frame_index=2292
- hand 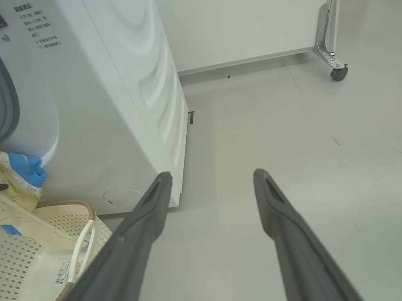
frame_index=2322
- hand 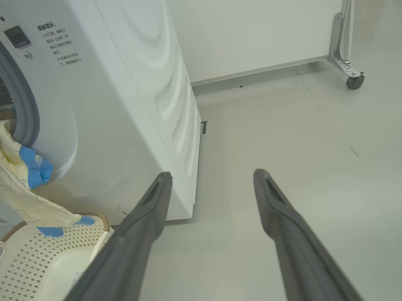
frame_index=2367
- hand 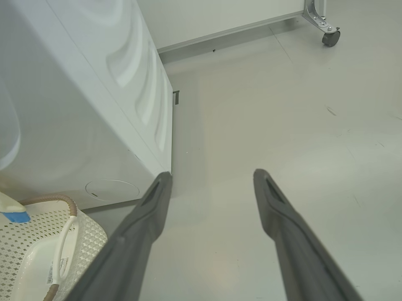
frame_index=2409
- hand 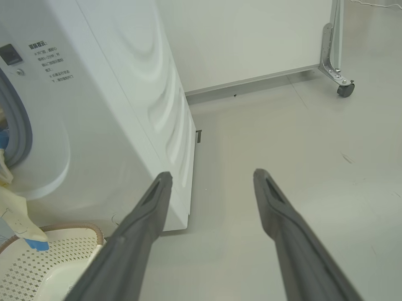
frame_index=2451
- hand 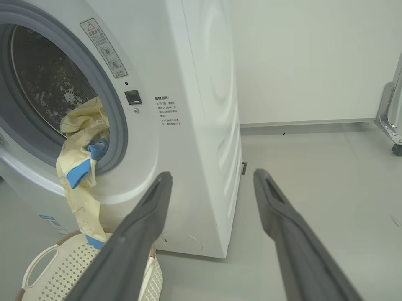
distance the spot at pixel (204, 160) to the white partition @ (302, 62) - 664 mm.
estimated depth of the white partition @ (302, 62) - 775 mm.
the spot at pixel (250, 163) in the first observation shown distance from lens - 602 mm.
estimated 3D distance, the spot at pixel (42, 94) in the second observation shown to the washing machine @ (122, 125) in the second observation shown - 122 mm.
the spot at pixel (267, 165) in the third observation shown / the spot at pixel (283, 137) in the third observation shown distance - 100 mm.
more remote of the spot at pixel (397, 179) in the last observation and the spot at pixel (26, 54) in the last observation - The spot at pixel (397, 179) in the last observation.
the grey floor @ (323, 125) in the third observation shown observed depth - 531 mm.
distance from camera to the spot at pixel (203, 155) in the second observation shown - 706 mm.
